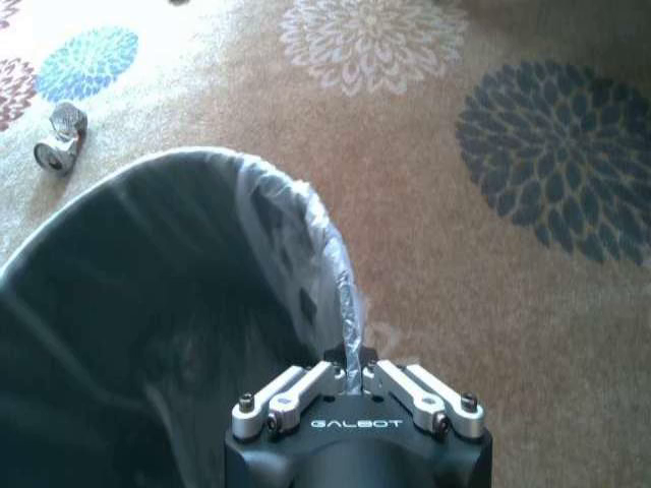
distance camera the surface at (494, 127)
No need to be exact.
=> About 58 cm
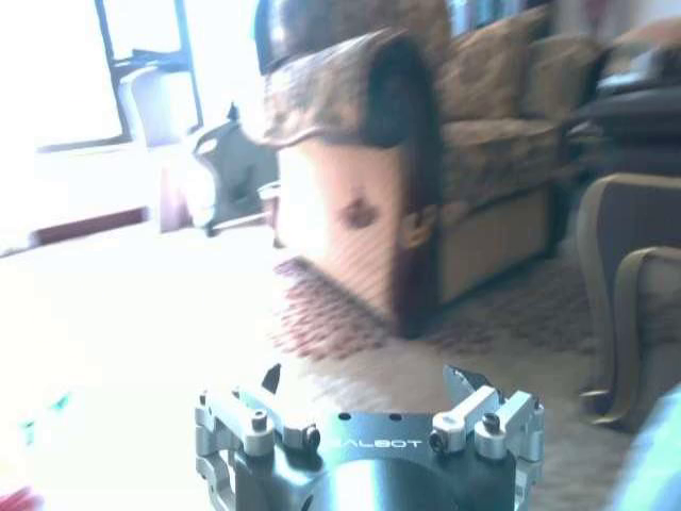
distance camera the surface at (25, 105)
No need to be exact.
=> About 251 cm
